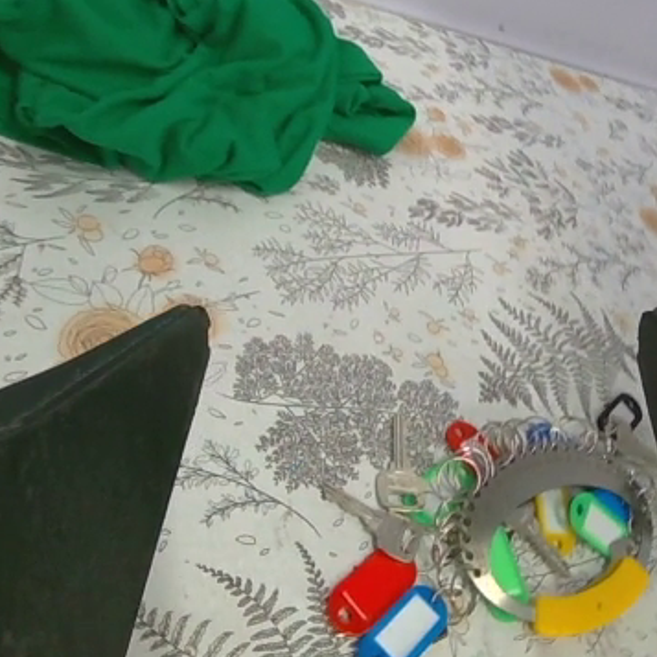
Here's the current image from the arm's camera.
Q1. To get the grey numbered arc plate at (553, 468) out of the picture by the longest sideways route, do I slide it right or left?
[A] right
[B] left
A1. B

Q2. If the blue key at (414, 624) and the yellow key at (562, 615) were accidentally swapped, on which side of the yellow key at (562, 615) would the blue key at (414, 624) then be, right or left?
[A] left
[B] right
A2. B

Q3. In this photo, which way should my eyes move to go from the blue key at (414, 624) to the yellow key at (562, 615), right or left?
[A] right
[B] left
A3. A

